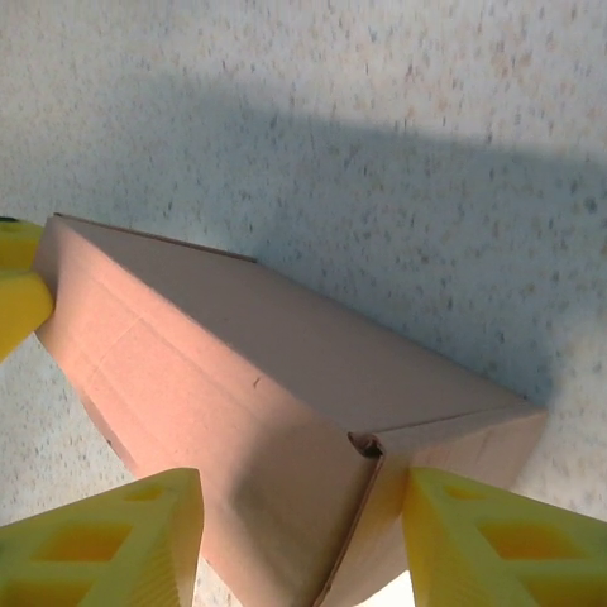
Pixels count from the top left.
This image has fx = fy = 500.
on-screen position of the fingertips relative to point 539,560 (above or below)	above
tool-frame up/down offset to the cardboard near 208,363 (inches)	0.5 up
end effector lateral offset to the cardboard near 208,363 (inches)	0.8 left
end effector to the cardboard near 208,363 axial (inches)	0.9
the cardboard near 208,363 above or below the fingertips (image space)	above
